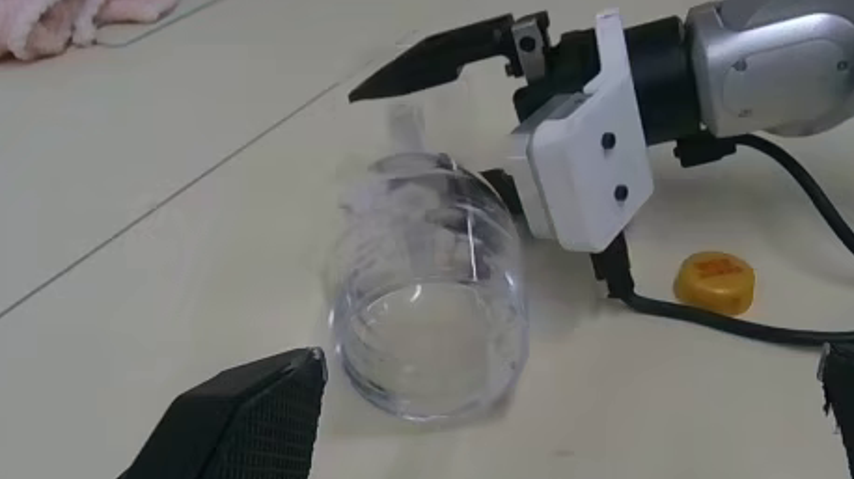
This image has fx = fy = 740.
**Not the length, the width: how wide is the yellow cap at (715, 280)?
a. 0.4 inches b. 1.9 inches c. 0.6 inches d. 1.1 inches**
d. 1.1 inches

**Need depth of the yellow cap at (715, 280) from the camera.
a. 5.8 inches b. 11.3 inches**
b. 11.3 inches

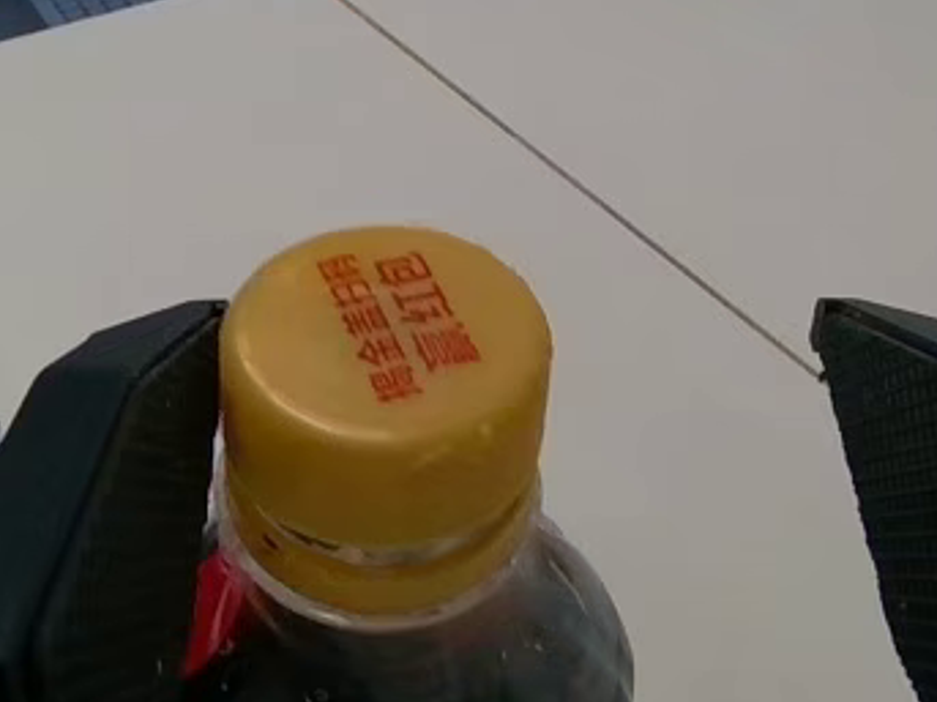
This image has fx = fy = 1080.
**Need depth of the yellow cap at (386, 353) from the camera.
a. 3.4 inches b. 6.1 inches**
a. 3.4 inches

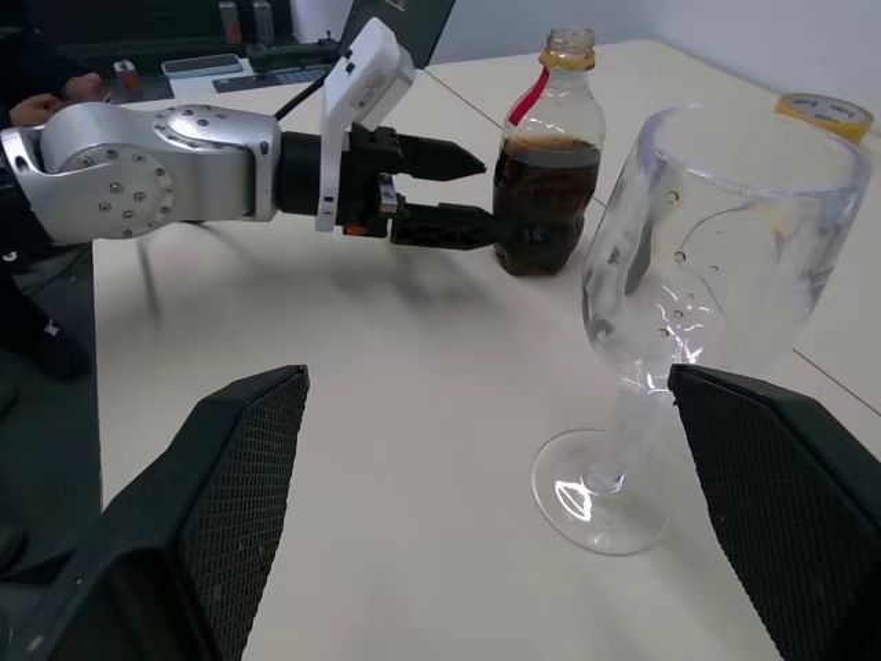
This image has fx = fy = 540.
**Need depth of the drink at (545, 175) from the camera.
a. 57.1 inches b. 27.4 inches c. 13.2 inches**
c. 13.2 inches

